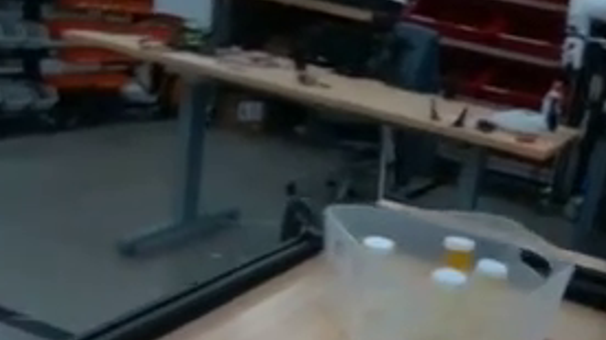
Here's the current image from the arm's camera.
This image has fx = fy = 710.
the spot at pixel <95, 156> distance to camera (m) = 4.1
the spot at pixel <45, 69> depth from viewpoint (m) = 4.5
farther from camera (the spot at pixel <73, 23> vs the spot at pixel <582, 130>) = spot at pixel <73, 23>
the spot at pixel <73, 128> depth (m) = 4.7
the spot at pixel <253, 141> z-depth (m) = 4.8
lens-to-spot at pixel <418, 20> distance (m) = 4.0
